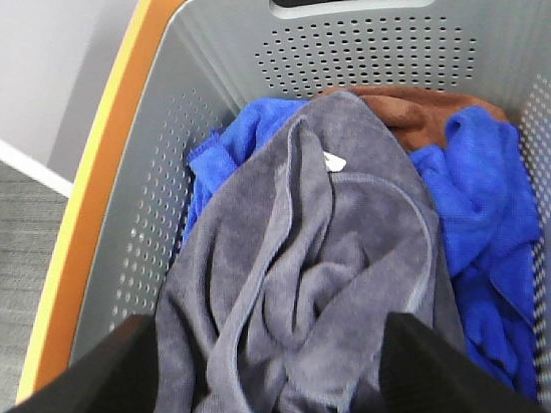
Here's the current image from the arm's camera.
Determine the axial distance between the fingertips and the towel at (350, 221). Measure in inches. 7.7 inches
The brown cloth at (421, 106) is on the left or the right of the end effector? Right
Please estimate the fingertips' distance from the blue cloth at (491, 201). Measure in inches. 9.7 inches
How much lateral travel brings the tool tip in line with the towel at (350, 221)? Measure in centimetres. 5.6 centimetres right
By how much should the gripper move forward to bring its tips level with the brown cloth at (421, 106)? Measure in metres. 0.307 metres
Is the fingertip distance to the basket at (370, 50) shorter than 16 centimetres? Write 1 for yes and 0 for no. 0
